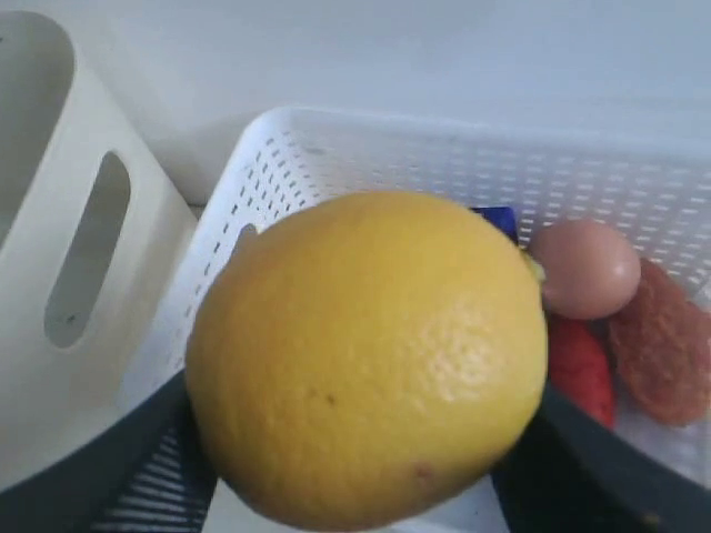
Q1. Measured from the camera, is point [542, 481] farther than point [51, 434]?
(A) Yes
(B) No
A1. (B) No

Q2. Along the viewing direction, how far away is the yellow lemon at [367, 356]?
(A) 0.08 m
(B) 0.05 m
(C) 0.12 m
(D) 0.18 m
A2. (A) 0.08 m

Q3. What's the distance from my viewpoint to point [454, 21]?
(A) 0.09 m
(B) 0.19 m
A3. (B) 0.19 m

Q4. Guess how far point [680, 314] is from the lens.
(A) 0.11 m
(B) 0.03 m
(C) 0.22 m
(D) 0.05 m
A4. (C) 0.22 m

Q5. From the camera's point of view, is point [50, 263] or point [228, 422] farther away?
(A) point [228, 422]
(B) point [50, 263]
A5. (B) point [50, 263]

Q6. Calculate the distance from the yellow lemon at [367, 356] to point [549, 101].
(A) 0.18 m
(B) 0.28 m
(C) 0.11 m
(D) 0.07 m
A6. (A) 0.18 m

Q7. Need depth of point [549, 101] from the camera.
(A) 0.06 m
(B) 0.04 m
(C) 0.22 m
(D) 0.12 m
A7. (C) 0.22 m

